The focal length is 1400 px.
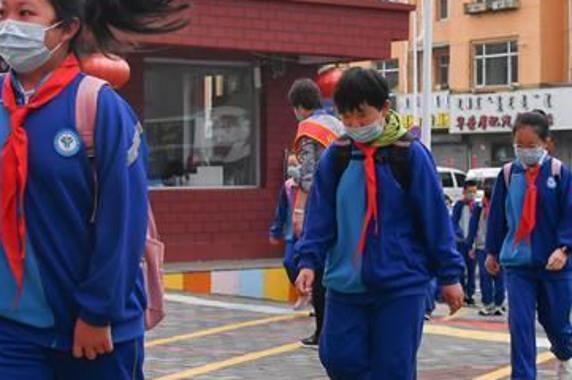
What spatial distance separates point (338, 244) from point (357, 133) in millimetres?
520

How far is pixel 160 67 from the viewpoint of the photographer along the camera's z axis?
72.9 feet

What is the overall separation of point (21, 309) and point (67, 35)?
84 cm

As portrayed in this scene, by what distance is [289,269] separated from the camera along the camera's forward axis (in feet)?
41.2

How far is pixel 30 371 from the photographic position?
4015 mm

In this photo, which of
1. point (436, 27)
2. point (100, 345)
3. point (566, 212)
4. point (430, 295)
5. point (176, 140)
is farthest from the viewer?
point (436, 27)

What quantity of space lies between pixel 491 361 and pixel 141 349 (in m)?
7.00

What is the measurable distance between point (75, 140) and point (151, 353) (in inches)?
298

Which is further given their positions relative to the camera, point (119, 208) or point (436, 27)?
point (436, 27)

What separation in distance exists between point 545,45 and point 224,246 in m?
25.3

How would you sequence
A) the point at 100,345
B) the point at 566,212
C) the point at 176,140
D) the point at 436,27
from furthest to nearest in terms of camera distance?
the point at 436,27
the point at 176,140
the point at 566,212
the point at 100,345

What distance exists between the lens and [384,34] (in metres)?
24.2

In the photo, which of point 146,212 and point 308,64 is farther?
point 308,64

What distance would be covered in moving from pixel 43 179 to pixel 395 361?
8.79ft

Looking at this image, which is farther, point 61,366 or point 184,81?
point 184,81

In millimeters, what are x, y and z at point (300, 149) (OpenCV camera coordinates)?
(114, -323, 11244)

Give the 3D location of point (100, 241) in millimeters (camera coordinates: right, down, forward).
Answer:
(-528, 147, 3969)

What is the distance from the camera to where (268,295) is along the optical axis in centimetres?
2151

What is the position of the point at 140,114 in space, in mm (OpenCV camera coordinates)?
(-2249, -1158, 21600)

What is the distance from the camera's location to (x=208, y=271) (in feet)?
68.1

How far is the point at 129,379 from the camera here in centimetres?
414

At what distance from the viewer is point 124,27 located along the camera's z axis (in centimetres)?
448

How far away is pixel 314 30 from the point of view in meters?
23.1
